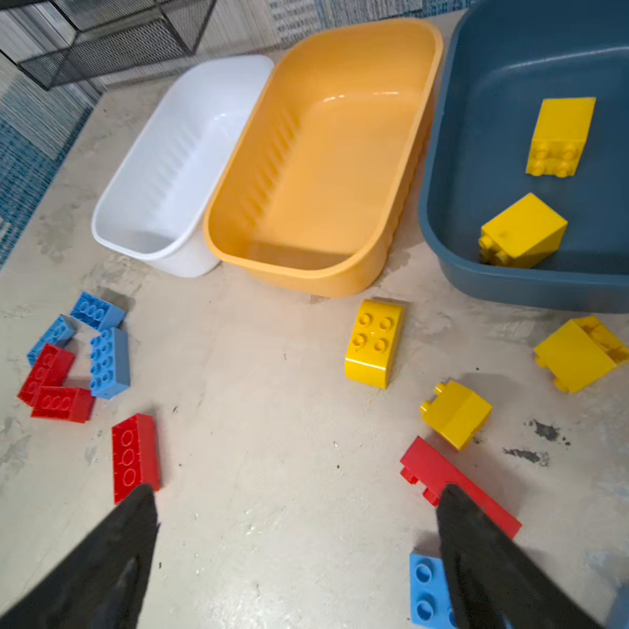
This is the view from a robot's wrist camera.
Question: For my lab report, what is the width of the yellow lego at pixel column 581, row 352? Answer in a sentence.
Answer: The breadth of the yellow lego at pixel column 581, row 352 is about 1.7 inches.

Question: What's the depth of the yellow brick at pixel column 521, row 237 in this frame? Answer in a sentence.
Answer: The distance between the lens and the yellow brick at pixel column 521, row 237 is 9.1 inches.

